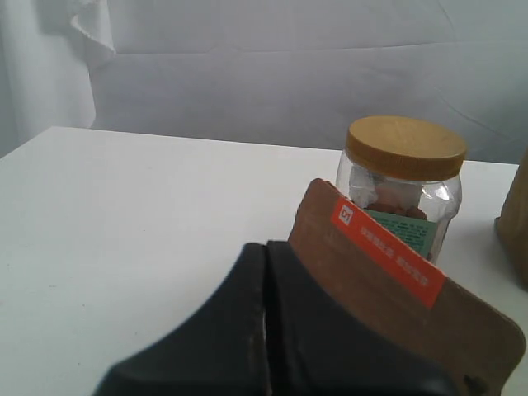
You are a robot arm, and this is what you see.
Would a move to the left bring the gripper in line with the brown pouch at pixel (396,285)?
Options: No | Yes
=> No
how far forward along the gripper's axis is the brown pouch at pixel (396,285) relative to the finger tips
Options: 1.0 inches | 2.1 inches | 4.0 inches | 0.5 inches
=> 4.0 inches
